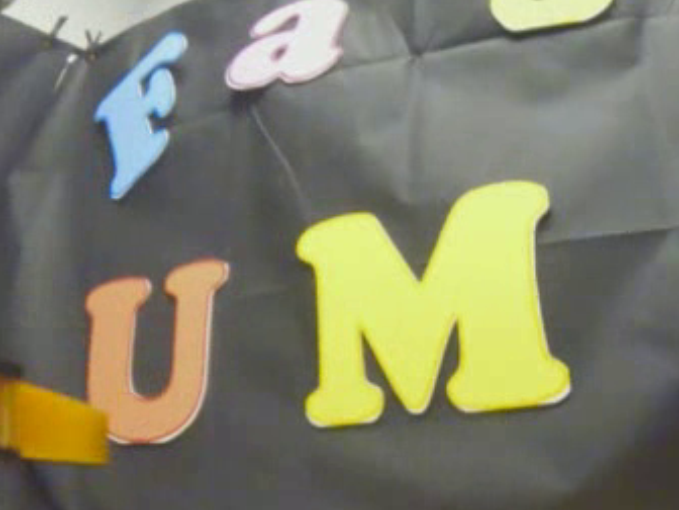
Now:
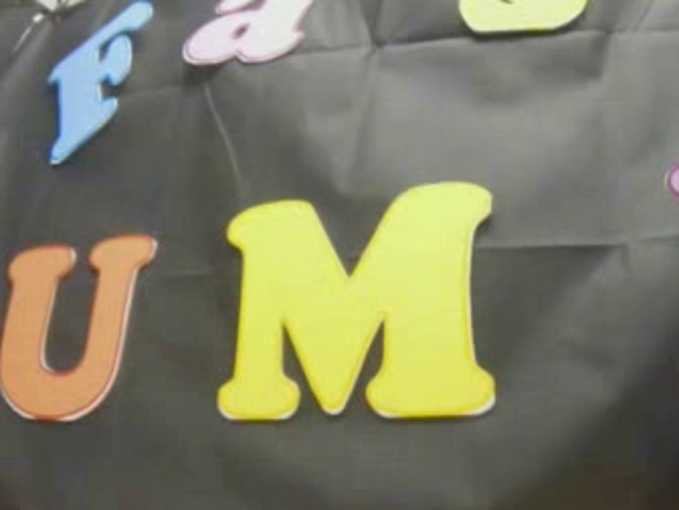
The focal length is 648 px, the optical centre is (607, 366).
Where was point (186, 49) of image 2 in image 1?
[228, 75]
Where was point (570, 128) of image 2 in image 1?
[616, 117]
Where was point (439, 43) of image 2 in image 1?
[477, 45]
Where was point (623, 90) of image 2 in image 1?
[663, 74]
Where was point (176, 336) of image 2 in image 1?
[258, 353]
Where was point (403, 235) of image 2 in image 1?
[466, 237]
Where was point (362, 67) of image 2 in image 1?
[405, 77]
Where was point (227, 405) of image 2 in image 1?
[315, 414]
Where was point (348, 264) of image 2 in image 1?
[417, 269]
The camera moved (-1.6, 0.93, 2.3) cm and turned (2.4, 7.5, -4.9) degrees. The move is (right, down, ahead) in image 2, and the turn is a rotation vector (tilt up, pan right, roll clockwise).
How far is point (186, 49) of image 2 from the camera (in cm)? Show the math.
Same point in image 1: (228, 75)
Lens distortion: too large to triangulate
Depth by eye ~ 80.8 cm
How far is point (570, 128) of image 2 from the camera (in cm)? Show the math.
Same point in image 1: (616, 117)
Lens distortion: too large to triangulate
Depth by eye ~ 78.9 cm
